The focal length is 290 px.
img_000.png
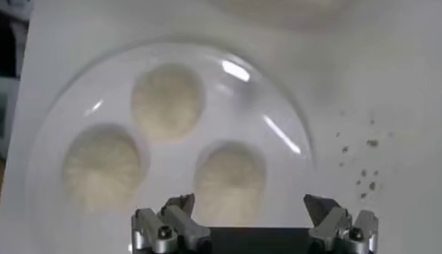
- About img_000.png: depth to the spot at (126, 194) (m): 0.328
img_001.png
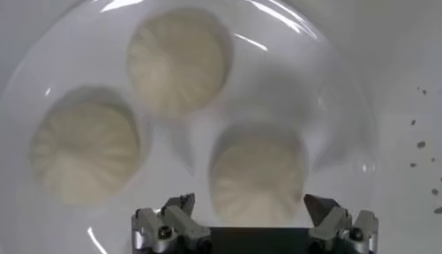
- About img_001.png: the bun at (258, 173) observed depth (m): 0.258
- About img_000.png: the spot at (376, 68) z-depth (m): 0.366
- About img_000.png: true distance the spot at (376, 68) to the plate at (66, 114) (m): 0.377
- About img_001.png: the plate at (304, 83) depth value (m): 0.253
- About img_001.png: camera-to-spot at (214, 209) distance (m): 0.258
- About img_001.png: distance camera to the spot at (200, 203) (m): 0.258
